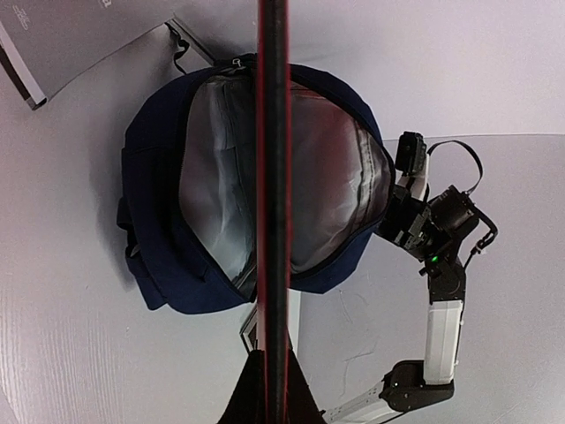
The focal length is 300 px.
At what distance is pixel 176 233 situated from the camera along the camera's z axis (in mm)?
273

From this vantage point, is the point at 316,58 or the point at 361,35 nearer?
the point at 361,35

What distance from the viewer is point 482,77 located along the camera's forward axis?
1.607 feet

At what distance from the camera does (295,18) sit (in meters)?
0.425

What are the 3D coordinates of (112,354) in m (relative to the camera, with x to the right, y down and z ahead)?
(-0.185, 0.169, 0.280)

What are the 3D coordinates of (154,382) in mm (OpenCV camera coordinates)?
(-160, 233, 329)

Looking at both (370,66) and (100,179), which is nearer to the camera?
(100,179)

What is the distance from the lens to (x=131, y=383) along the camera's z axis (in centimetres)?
29.5

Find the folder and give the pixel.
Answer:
[274, 132]

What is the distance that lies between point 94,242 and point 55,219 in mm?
53

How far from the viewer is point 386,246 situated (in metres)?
0.798

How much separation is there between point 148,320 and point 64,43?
325mm

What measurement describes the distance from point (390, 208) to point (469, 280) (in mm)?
541

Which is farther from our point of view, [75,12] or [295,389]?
[75,12]

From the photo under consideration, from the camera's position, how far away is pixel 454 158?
2.503 feet

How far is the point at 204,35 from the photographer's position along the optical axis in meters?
0.463

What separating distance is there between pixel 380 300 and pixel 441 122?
51.8 cm

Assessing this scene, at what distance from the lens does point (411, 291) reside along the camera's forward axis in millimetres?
742
